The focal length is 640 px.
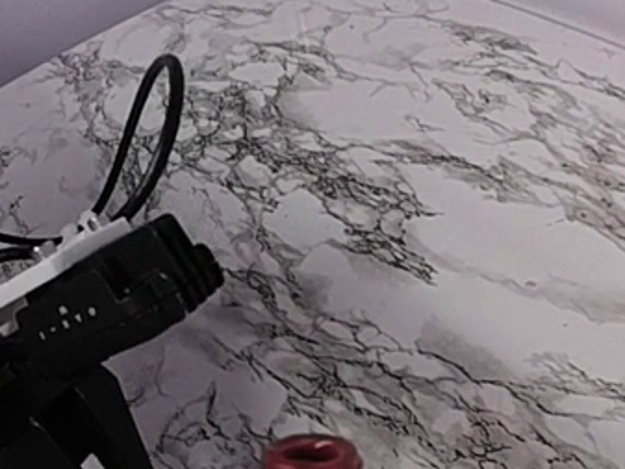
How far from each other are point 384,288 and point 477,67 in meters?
0.253

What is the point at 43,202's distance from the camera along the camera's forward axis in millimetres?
478

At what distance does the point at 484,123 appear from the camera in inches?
18.04

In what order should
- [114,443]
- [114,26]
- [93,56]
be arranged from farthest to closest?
1. [114,26]
2. [93,56]
3. [114,443]

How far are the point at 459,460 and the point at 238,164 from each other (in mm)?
274

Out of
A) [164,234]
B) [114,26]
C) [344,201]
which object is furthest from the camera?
[114,26]

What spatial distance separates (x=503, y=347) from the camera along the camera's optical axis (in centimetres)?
31.7

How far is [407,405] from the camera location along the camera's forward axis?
0.303m

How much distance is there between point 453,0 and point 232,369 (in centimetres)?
46.4

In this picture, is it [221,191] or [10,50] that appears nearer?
[221,191]

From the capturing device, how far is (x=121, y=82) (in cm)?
60.2

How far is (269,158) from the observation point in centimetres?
46.6

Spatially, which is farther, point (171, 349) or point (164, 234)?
point (171, 349)

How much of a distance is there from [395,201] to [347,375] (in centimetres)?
13.4

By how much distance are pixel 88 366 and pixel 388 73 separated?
429mm

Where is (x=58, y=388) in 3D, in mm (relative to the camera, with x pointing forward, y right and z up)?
(190, -81, -49)

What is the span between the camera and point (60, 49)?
74.6 centimetres

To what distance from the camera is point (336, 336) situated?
0.340 m

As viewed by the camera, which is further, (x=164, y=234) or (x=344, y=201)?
(x=344, y=201)

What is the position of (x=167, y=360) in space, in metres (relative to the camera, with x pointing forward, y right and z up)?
(0.346, -0.080, -0.070)

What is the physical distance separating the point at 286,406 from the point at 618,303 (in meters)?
0.188

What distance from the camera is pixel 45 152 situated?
535mm

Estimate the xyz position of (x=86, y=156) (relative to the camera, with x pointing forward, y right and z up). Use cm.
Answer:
(51.3, -18.9, 6.6)
